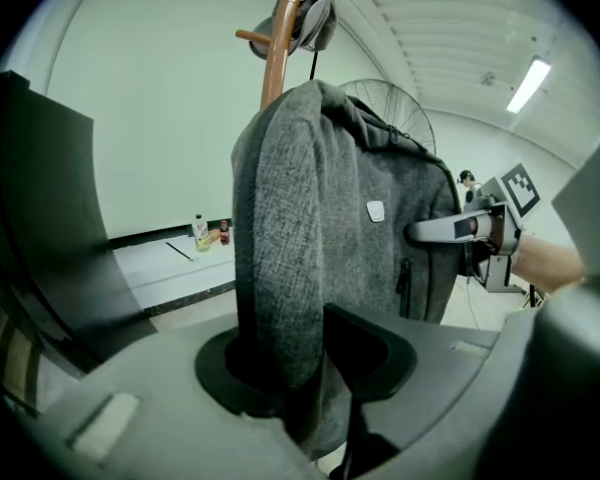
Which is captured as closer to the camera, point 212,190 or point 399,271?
point 399,271

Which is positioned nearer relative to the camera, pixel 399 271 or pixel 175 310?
pixel 399 271

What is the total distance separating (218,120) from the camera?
67.9cm

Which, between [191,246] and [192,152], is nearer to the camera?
[192,152]

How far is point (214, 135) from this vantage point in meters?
0.712

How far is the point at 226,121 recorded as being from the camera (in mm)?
711

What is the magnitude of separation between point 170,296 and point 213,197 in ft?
2.331

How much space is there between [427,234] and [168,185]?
1.097 meters

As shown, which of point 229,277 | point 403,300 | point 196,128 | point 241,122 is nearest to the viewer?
point 403,300

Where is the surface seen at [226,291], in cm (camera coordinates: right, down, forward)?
(-55.8, 39.6, 105.8)

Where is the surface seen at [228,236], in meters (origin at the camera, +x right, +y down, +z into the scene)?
(-0.469, -0.021, 0.936)

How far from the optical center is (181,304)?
0.836 metres

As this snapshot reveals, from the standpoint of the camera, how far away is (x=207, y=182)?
82.3 cm

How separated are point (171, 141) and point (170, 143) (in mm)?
12

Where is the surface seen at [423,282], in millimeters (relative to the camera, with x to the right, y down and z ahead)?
(151, 54, 152)

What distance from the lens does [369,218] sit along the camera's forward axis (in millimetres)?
146

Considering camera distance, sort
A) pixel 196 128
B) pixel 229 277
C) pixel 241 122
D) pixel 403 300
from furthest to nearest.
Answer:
pixel 229 277
pixel 241 122
pixel 196 128
pixel 403 300

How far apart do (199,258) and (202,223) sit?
0.214m

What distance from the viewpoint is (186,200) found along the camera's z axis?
2.578ft

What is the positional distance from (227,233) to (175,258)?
1.176 ft

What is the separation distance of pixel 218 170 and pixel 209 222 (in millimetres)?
359

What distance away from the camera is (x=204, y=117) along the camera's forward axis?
2.051 ft

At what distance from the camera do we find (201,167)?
0.757 meters
